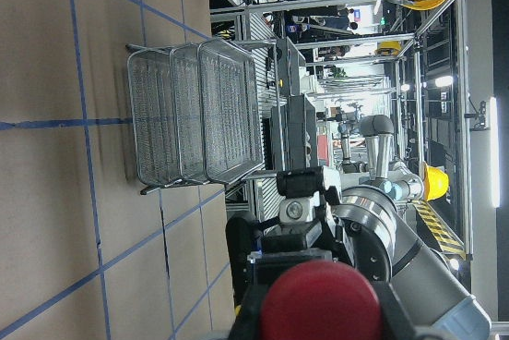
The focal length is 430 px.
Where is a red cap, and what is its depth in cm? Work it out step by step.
Pixel: (320, 321)
Edge pixels: (261, 317), (380, 317)
Apparent size = 380 − 261 = 119 px
Real size ≈ 3.2 cm
Distance from the camera = focal length × real size ÷ apparent size = 430 × 3.2 ÷ 119 = 11.6 cm
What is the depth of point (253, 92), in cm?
101.7
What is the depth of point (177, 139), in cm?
80.7
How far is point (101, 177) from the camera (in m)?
0.699
